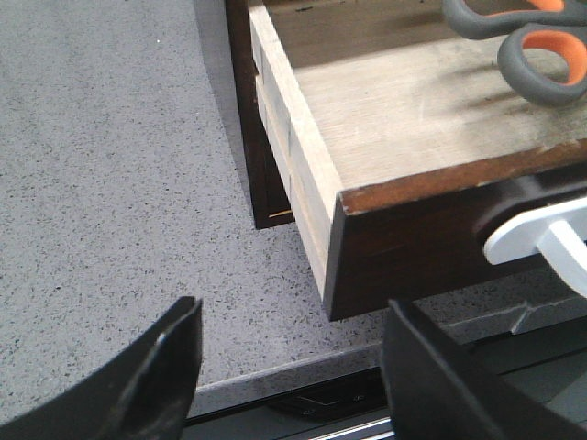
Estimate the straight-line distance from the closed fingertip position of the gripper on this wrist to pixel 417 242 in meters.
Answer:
0.060

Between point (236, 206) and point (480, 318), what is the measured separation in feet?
0.662

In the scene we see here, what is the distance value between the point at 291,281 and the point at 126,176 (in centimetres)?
18.2

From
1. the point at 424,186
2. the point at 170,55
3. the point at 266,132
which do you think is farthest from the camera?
the point at 170,55

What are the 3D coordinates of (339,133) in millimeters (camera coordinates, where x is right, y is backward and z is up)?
(26, -260, 39)

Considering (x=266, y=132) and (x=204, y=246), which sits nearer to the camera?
(x=266, y=132)

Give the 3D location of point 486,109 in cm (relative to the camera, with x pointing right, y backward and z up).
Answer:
(11.3, -26.7, 5.4)

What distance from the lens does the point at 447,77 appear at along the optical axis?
0.944ft

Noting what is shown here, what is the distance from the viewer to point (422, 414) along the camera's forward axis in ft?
0.290

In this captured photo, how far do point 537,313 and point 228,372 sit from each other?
21.3cm

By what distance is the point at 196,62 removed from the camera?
0.518 meters

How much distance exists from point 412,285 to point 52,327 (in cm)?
25.3

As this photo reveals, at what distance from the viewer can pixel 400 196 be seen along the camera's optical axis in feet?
0.442

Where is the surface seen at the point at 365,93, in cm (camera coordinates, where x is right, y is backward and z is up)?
(4.4, -28.0, 6.7)

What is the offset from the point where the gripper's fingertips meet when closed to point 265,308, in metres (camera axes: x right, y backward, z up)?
(-0.020, -0.201, -0.042)

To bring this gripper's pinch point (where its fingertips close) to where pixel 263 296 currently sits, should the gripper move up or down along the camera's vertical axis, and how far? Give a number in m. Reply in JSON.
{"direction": "down", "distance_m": 0.035}

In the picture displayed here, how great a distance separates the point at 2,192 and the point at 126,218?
11.8 cm

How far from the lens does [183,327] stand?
0.095 m

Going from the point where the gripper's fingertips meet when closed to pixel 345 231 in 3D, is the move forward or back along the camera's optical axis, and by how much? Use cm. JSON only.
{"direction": "forward", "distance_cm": 2.2}

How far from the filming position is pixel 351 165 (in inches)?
9.66

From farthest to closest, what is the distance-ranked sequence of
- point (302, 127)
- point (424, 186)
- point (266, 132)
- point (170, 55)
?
point (170, 55)
point (266, 132)
point (302, 127)
point (424, 186)

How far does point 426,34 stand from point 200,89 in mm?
256

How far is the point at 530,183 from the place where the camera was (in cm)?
14.4

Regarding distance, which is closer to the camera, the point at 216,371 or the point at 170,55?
the point at 216,371

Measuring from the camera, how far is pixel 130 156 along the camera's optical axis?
16.48 inches

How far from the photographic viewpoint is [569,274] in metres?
0.154

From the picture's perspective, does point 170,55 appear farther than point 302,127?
Yes
